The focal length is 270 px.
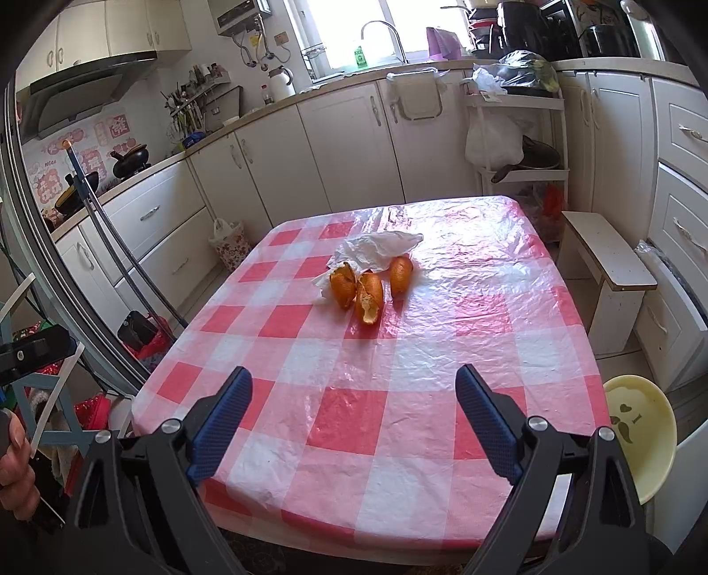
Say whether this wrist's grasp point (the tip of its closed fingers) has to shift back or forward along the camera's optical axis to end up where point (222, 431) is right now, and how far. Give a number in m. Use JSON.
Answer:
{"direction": "back", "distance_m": 0.049}

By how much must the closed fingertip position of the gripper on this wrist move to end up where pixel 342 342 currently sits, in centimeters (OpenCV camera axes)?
(-1.2, 0.9, 13.9)

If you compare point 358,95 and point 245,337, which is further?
point 358,95

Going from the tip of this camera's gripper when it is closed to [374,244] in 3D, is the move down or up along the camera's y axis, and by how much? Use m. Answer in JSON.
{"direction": "up", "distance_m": 0.105}

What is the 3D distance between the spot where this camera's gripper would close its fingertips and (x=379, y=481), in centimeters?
9.1

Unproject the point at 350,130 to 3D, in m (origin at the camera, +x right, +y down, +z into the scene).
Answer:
(-0.015, -0.721, 1.032)

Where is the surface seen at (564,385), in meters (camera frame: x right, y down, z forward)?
(0.164, 0.070, 0.156)

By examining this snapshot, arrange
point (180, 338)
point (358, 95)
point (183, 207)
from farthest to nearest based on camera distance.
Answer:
point (183, 207) > point (358, 95) > point (180, 338)

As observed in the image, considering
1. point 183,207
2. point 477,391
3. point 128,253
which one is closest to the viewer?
point 477,391

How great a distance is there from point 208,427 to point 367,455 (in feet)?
0.437

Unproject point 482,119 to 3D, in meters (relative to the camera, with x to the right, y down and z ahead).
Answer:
(0.422, -0.582, 0.683)

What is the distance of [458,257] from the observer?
325 mm

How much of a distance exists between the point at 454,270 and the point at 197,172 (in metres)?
1.562

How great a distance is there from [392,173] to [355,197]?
22.0 centimetres

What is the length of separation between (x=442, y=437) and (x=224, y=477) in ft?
0.575

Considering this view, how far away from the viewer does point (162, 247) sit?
3.621ft

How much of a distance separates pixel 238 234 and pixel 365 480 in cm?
143.1

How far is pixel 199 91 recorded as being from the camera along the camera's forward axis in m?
1.248

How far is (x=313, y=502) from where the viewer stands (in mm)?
146

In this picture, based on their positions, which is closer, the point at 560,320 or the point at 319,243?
the point at 560,320

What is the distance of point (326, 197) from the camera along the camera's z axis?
1.281 meters

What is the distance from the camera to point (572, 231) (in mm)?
587

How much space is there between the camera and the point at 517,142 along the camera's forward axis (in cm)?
69.5

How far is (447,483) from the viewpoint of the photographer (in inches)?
5.38

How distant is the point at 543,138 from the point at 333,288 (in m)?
1.176

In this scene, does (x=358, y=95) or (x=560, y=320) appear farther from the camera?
(x=358, y=95)

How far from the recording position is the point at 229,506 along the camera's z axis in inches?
6.98
